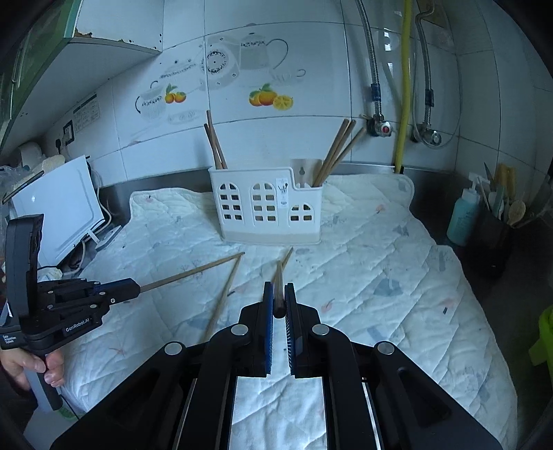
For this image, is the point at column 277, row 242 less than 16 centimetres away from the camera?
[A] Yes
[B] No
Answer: B
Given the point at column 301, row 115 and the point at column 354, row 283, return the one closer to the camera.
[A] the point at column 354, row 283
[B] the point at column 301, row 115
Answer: A
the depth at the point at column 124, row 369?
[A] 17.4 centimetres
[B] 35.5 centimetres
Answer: A
